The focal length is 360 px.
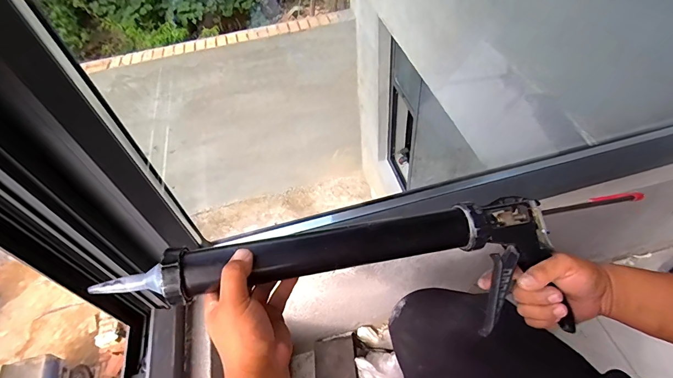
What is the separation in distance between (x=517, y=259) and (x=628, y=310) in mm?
137

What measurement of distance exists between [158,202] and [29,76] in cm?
22.5

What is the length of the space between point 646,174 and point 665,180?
4.0 centimetres

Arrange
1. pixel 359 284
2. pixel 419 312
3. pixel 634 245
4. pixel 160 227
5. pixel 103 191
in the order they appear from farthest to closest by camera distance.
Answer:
pixel 634 245 → pixel 359 284 → pixel 419 312 → pixel 160 227 → pixel 103 191

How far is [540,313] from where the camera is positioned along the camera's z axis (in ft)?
1.529

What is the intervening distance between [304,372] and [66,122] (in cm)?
77.6

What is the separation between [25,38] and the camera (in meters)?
0.321

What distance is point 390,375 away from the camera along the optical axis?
837 mm

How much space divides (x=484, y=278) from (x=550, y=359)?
0.491 ft

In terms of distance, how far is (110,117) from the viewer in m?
0.423

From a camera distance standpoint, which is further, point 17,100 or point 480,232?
point 480,232

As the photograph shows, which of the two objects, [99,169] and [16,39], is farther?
[99,169]

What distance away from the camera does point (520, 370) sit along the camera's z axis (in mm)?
502

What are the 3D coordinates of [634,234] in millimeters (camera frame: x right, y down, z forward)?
(788, 121, 946)

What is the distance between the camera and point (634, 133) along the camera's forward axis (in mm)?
763

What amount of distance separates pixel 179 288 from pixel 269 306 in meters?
0.106

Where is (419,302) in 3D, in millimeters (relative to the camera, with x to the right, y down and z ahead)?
(147, 202, 637)

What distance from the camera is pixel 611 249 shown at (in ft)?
3.246

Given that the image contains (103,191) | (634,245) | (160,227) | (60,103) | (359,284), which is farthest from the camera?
(634,245)

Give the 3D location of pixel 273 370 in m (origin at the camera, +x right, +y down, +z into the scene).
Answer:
(-0.062, 0.178, 0.352)

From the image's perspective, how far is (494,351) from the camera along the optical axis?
521 millimetres

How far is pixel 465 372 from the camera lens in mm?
528

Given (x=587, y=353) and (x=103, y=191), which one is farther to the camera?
(x=587, y=353)
